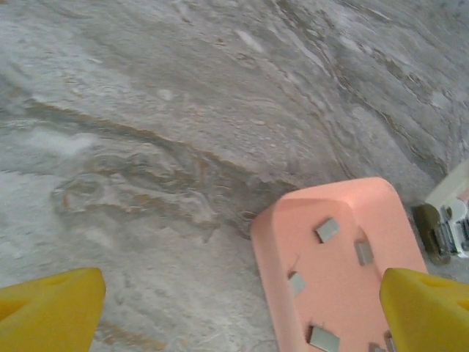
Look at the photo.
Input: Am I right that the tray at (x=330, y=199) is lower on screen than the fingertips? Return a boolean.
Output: False.
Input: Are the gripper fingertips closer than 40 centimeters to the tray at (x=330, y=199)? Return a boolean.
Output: True
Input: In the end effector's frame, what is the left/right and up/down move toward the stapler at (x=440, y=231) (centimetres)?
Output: 20.5 centimeters to the right, 10.6 centimeters down.
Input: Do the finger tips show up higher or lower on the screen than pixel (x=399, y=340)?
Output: Higher.
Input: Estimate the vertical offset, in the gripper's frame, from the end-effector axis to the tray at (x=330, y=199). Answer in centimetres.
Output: 5.9 centimeters down.
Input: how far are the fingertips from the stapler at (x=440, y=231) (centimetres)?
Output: 29.0 centimeters.
